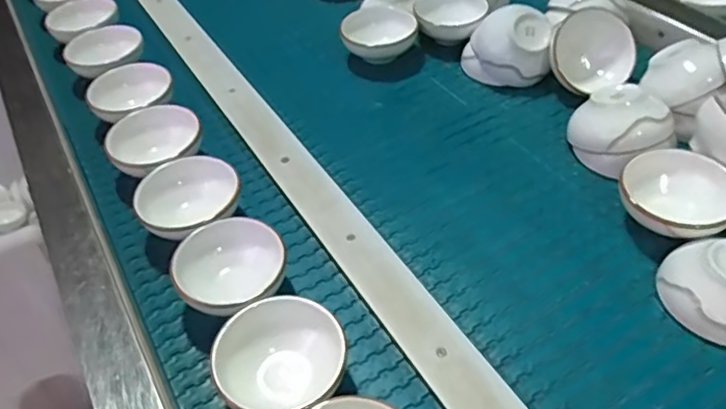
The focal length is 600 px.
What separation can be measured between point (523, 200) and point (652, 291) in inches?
6.19

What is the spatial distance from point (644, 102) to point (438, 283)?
0.30m

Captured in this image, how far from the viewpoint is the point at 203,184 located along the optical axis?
67.0 centimetres

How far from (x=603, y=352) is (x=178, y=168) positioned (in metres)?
0.47

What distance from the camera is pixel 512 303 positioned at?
56.7cm

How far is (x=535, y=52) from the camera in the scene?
2.539 ft

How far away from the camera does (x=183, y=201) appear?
26.33 inches

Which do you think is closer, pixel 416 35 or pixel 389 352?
pixel 389 352

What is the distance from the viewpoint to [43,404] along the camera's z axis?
120.4cm

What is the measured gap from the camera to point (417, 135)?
74.1cm

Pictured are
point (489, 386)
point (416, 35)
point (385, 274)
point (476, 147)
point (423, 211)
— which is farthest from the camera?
point (416, 35)

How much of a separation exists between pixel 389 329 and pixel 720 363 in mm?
279

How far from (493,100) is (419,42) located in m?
0.15

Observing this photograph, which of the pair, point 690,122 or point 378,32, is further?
point 378,32

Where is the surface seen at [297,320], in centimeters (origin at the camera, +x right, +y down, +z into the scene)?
(-5.7, 10.0, 52.0)

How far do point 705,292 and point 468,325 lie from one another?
204 millimetres

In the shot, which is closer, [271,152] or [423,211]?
[423,211]

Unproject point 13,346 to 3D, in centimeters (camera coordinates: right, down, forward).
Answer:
(-59.9, 24.2, 100.7)

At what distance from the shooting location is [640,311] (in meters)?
0.56

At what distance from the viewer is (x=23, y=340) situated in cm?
100.9

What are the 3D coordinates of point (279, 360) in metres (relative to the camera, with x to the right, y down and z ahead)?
(-0.071, 0.133, 0.509)

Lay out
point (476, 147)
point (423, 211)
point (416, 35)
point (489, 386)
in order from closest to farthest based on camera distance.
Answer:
point (489, 386) < point (423, 211) < point (476, 147) < point (416, 35)

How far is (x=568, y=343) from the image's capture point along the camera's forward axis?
536 millimetres
